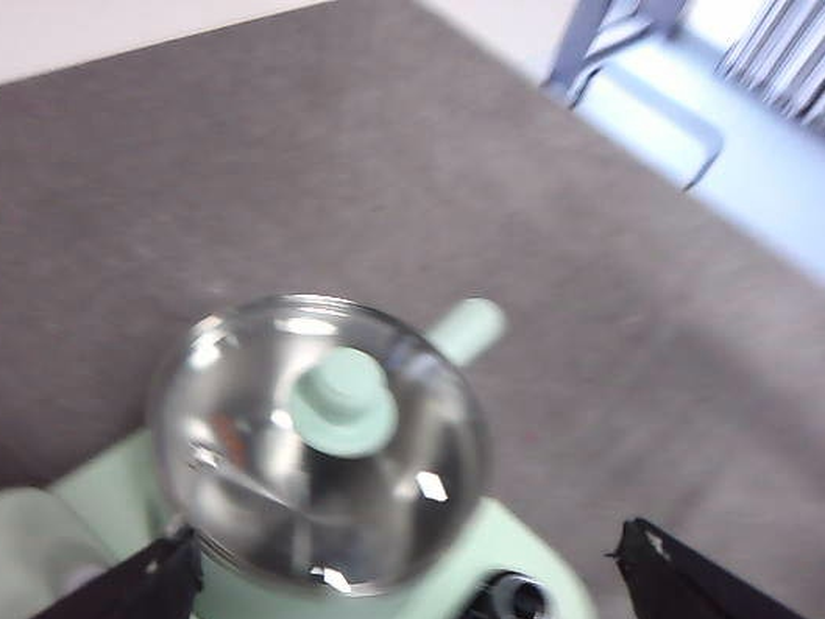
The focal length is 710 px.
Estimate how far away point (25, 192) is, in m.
0.55
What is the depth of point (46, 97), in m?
0.61
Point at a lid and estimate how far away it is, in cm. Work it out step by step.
Location: (323, 440)
Edge pixels: (151, 399), (482, 485)
Size in pixels = sqrt((482 - 151)^2 + (485 - 399)^2) = 342 px
Real size: about 15.8 cm
Distance = focal length * real size / size in pixels = 710 * 15.8 / 342 = 32.8 cm
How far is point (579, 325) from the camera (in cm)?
63.3
